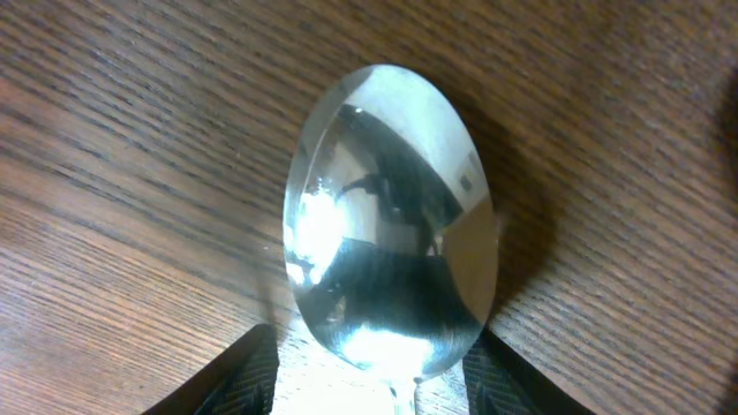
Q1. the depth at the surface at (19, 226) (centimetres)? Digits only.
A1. 8.9

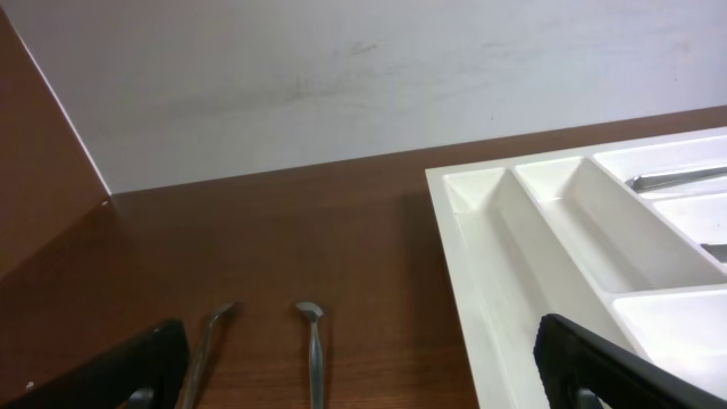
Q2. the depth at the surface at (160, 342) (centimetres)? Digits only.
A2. 8.3

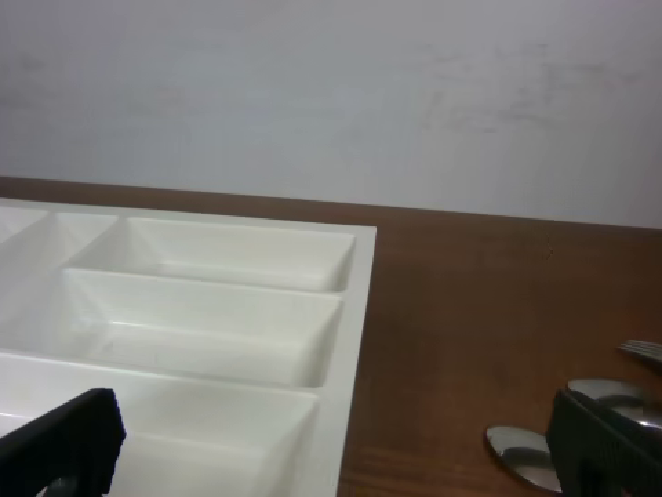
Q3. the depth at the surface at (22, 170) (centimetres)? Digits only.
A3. 68.5

